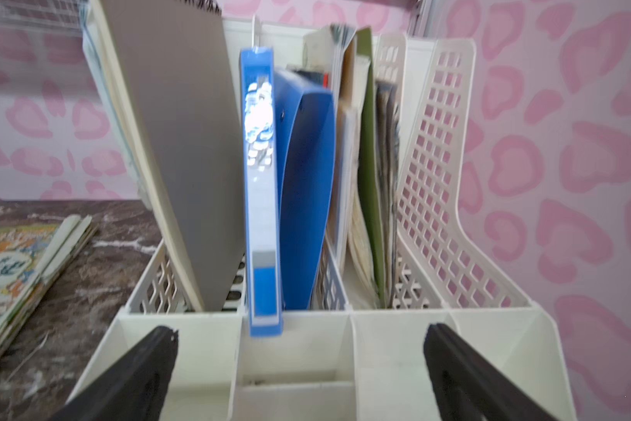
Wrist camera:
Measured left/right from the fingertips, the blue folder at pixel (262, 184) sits 2 cm left.
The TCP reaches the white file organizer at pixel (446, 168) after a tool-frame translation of 19 cm right, 3 cm down and 24 cm forward.
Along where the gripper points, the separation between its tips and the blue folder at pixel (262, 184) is 7 cm.
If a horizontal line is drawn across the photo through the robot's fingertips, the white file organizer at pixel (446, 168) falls above it.
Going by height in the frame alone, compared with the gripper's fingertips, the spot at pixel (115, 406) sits lower.
